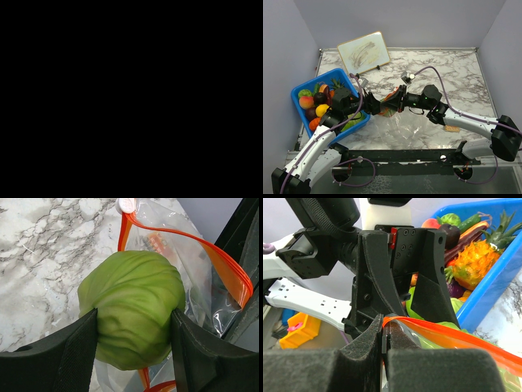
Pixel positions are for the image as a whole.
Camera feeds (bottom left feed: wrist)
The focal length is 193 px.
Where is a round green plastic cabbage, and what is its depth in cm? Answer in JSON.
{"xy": [132, 286], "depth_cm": 13.0}
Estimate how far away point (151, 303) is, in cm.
12.4
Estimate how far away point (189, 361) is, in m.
0.086
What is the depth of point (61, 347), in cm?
7.6
